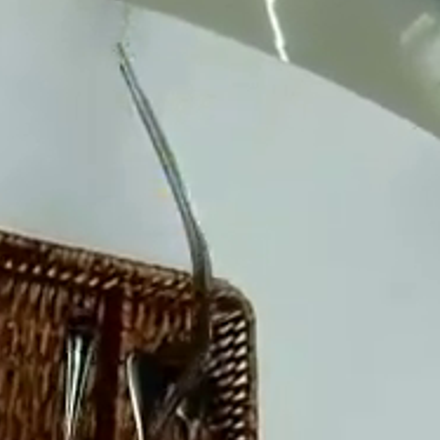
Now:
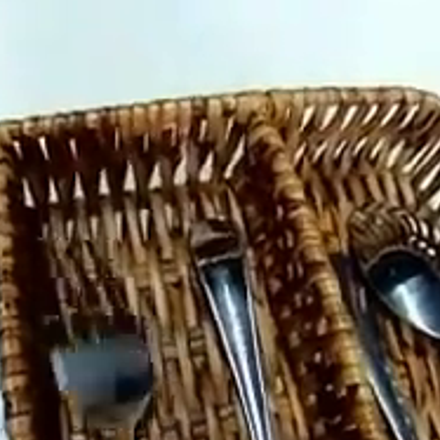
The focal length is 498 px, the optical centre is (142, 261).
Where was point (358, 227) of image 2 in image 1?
[167, 341]
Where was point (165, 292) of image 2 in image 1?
[48, 340]
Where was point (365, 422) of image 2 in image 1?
[114, 437]
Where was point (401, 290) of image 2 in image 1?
[172, 387]
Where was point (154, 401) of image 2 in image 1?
[23, 392]
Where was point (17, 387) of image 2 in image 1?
out of view
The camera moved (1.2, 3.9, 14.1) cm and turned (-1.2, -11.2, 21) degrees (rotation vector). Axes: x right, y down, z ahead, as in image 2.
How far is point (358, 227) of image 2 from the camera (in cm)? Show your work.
Match in image 1: (167, 341)
Lens distortion: too large to triangulate
Depth by eye ~ 17.8 cm
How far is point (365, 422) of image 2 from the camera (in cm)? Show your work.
Match in image 1: (114, 437)
Lens distortion: too large to triangulate
Depth by eye ~ 10.9 cm
